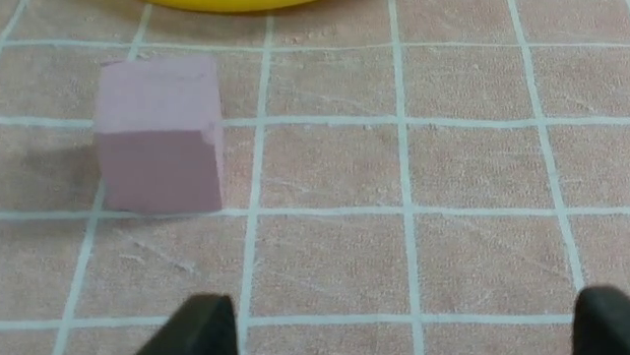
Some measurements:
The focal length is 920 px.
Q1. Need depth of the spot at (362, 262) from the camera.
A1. It's roughly 27.3 centimeters from the lens.

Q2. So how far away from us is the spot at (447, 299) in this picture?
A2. That's 26.3 centimeters.

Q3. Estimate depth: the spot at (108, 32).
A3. Close to 35.1 centimeters.

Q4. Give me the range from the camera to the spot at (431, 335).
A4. 25.6 centimeters or so.

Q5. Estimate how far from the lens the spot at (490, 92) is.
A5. 32.4 centimeters from the camera.

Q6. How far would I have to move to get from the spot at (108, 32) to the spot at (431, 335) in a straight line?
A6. The distance is about 17.6 centimeters.

